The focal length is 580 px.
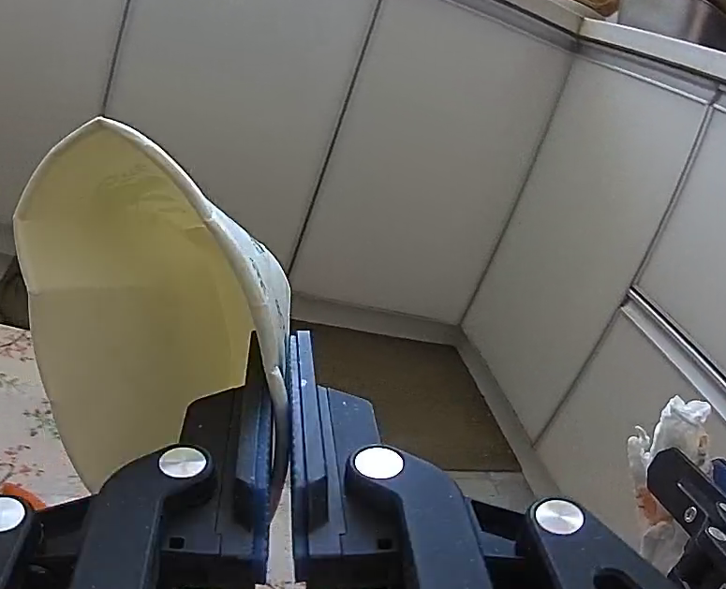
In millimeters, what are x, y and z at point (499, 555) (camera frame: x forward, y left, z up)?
(73, -19, -36)

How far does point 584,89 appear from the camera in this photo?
37.65 inches

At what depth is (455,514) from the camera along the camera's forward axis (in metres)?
0.073

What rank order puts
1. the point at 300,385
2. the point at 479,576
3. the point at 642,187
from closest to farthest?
the point at 479,576 < the point at 300,385 < the point at 642,187

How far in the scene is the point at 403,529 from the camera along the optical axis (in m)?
0.071

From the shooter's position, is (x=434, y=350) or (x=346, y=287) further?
(x=434, y=350)

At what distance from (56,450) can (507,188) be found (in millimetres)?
938

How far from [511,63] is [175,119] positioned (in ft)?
1.988

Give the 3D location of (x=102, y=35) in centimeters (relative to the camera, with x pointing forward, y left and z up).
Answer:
(78.9, 41.2, 40.9)

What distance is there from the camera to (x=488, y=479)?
38.07 inches

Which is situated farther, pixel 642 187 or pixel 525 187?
pixel 525 187

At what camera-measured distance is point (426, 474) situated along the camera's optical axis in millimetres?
82

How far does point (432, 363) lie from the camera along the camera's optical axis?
1.233 meters

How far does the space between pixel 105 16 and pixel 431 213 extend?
0.685 meters

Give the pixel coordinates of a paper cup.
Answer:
(135, 289)

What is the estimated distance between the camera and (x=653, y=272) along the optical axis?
76.1cm

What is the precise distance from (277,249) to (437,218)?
309mm

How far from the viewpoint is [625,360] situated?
2.581 feet
